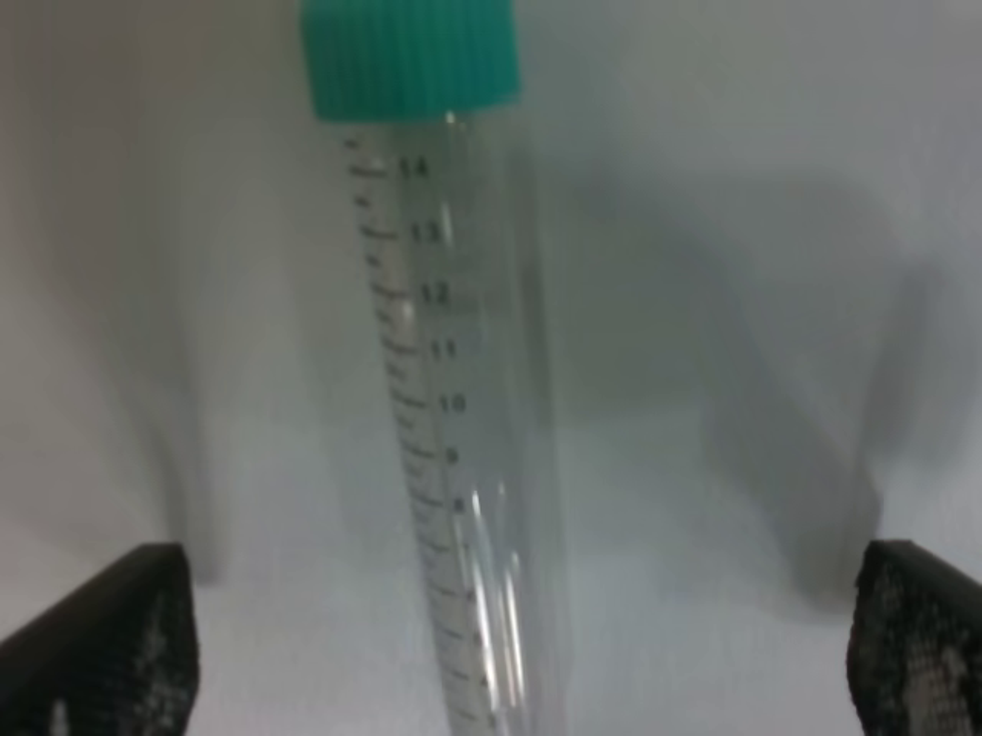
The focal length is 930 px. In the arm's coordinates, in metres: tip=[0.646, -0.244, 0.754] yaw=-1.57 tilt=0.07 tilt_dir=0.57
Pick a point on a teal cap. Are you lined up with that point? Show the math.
Teal cap: at (410, 57)
Spot straight below the gripper: (513, 573)
Gap right in the picture ≈ -0.012 m
Gap up in the picture ≈ 0.067 m
Picture right, in the arm's axes = (cos(yaw), sin(yaw)) = (cos(-1.57), sin(-1.57)) = (0.001, -1.000)
Picture up, in the arm's axes = (-sin(yaw), cos(yaw)) = (1.000, 0.001)
Move = gap right × picture right + gap up × picture up = -0.012 × (0.001, -1.000) + 0.067 × (1.000, 0.001) = (0.067, 0.012) m
Goal = tip + move = (0.646, -0.244) + (0.067, 0.012) = (0.713, -0.232) m
Distance to move = √(0.067² + 0.012²) = 0.068 m
Lined up (within 0.02 m)? 0.068 ≥ 0.02, so no
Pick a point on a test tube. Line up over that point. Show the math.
Test tube: at (462, 462)
Spot straight below the gripper: (513, 573)
Gap right in the picture ≈ -0.007 m
Gap up in the picture ≈ 0.017 m
Picture right, in the arm's axes = (cos(yaw), sin(yaw)) = (cos(-1.57), sin(-1.57)) = (0.001, -1.000)
Picture up, in the arm's axes = (-sin(yaw), cos(yaw)) = (1.000, 0.001)
Move = gap right × picture right + gap up × picture up = -0.007 × (0.001, -1.000) + 0.017 × (1.000, 0.001) = (0.017, 0.007) m
Goal = tip + move = (0.646, -0.244) + (0.017, 0.007) = (0.663, -0.237) m
Distance to move = √(0.017² + 0.007²) = 0.018 m
Lined up to begin with (within 0.02 m)? 0.018 < 0.02, so yes
